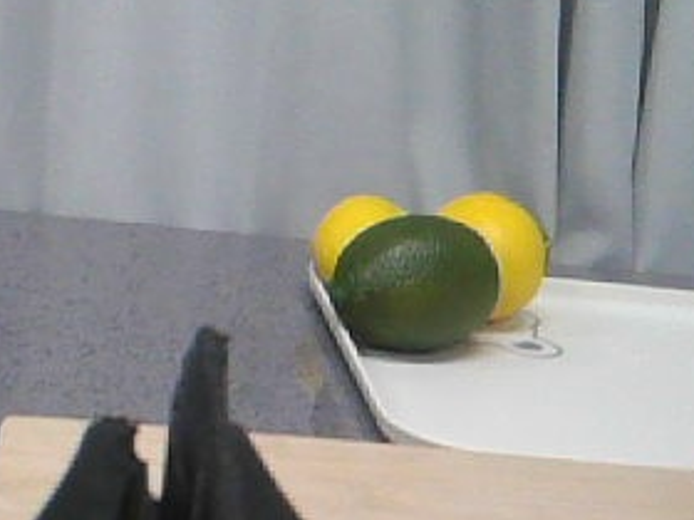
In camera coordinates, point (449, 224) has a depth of 23.5 inches.
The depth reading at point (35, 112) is 29.7 inches.
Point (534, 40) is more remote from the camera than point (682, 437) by 9.6 inches.
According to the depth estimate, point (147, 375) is 20.6 inches from the camera.
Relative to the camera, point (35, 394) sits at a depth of 18.9 inches.
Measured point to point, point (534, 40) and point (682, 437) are 12.7 inches apart.
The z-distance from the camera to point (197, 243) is 29.9 inches.
